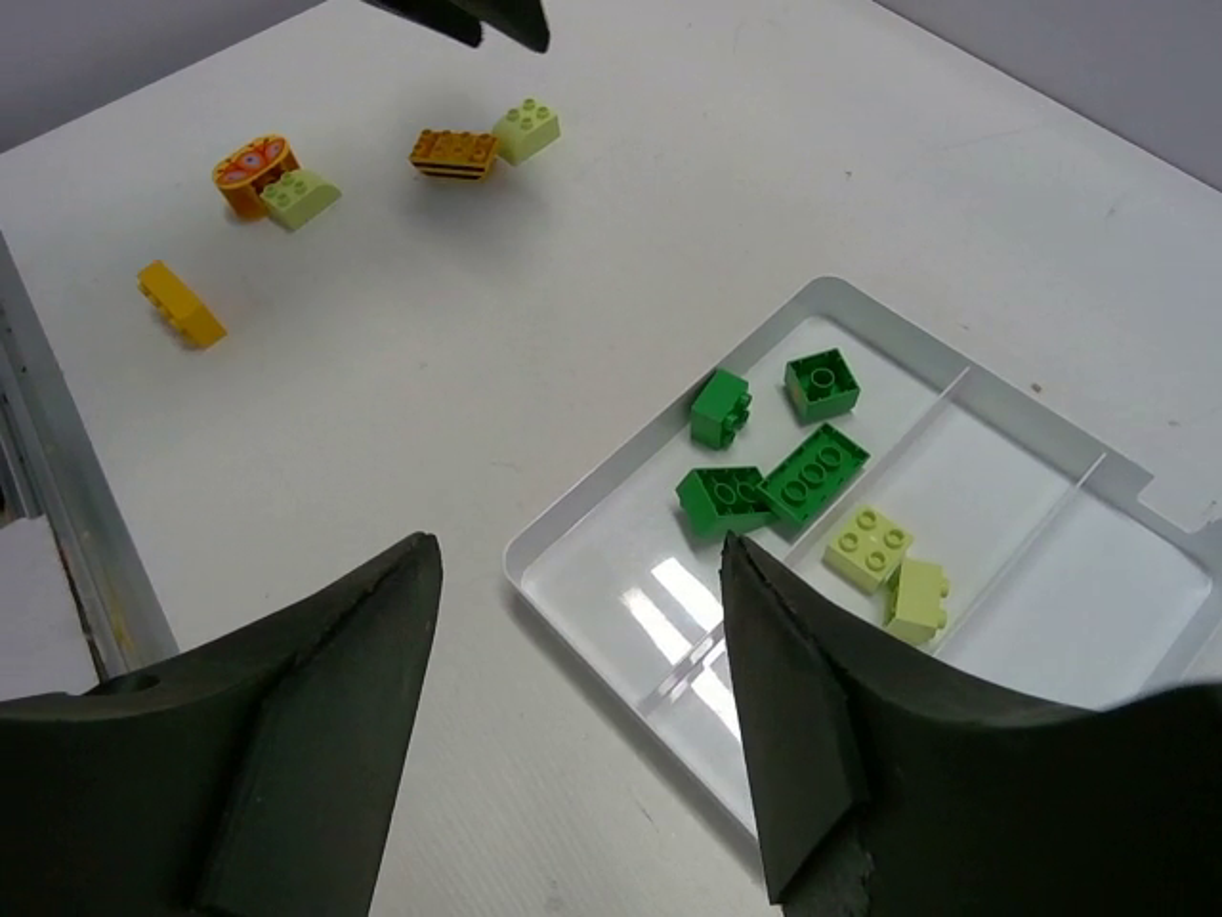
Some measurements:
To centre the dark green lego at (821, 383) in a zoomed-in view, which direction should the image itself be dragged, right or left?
left
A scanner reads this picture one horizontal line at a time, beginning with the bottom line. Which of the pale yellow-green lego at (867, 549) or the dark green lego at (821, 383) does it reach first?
the pale yellow-green lego
